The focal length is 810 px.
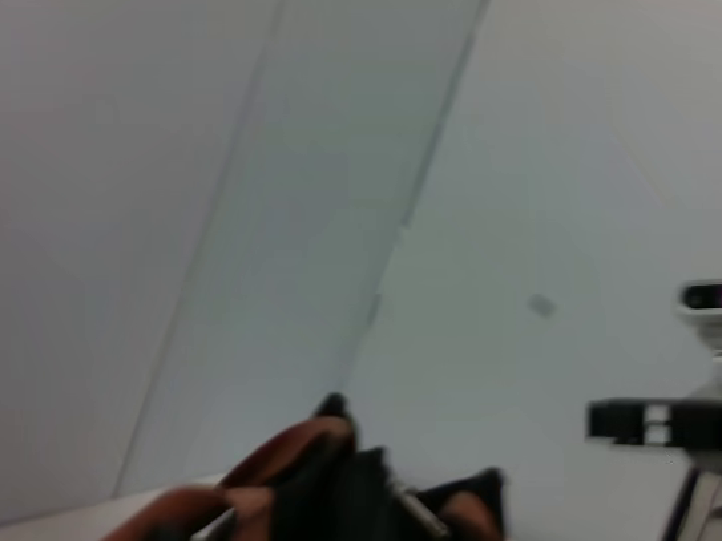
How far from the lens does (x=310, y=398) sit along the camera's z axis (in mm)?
939

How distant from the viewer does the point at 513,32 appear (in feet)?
3.21

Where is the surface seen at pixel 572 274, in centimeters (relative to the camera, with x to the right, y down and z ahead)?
(24.6, 0.5, 95.1)

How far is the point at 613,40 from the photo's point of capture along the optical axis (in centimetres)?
93.1

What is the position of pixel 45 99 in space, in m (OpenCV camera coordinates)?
(-0.188, -0.103, 0.485)

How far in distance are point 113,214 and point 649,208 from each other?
23.92 inches

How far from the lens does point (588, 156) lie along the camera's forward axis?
0.94 m

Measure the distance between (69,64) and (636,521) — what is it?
763mm

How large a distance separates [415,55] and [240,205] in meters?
0.31

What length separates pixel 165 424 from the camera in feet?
2.30

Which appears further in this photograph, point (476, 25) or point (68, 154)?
point (476, 25)

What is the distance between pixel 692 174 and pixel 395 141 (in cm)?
32.4

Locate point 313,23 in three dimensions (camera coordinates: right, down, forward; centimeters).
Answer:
(-4.1, -21.4, 70.4)

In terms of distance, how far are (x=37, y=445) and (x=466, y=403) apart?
56.1cm

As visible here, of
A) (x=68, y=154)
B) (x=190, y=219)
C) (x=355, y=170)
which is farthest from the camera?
(x=355, y=170)

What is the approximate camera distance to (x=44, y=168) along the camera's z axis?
49.9 cm

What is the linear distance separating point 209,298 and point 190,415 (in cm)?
11.6

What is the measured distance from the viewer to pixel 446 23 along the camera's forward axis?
92.7 cm

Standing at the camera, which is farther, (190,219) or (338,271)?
(338,271)

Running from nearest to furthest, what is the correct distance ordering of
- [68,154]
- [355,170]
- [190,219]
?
[68,154]
[190,219]
[355,170]

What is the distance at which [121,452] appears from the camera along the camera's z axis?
66.1 centimetres

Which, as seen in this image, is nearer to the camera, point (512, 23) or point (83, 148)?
point (83, 148)

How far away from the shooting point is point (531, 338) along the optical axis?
0.97 m
